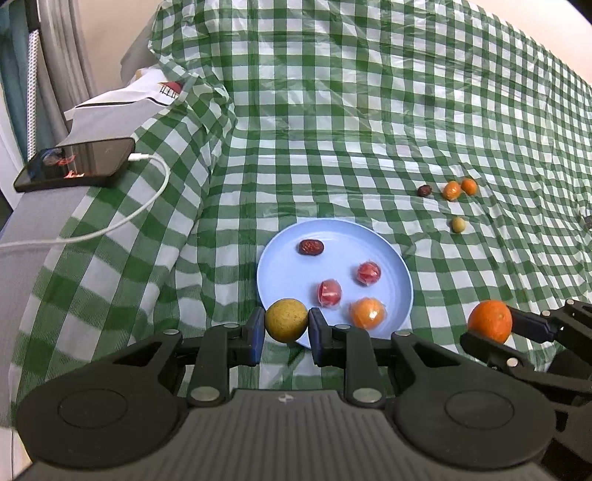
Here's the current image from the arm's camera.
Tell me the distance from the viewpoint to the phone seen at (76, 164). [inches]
8.8 in
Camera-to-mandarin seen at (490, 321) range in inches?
5.5 in
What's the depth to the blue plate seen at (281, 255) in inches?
14.2 in
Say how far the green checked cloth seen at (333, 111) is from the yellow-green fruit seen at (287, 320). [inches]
20.9 in
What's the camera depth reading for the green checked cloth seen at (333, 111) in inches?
21.2 in
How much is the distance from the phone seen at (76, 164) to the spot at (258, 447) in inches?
12.4 in
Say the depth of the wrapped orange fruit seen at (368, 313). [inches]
11.4 in
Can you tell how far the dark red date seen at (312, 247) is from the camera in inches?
14.3 in
